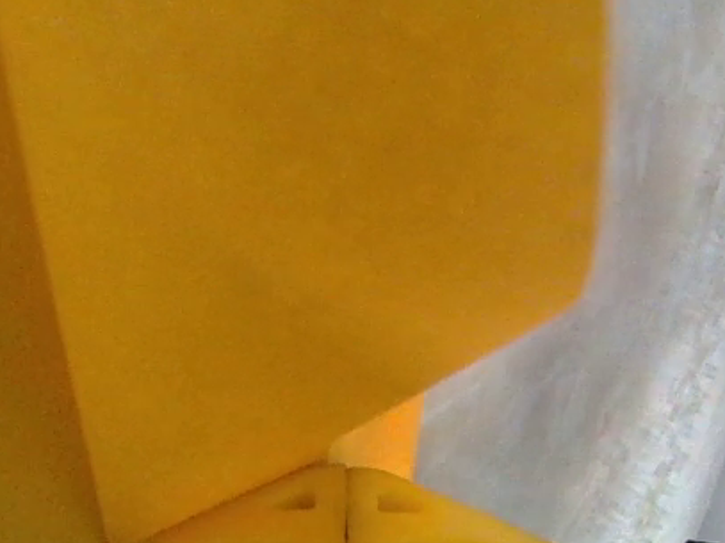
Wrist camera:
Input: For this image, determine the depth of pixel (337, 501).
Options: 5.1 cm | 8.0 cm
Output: 8.0 cm
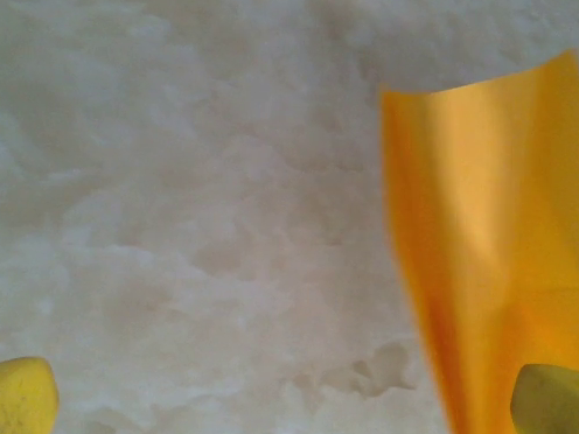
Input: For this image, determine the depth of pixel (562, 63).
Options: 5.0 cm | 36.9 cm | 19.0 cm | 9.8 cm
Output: 19.0 cm
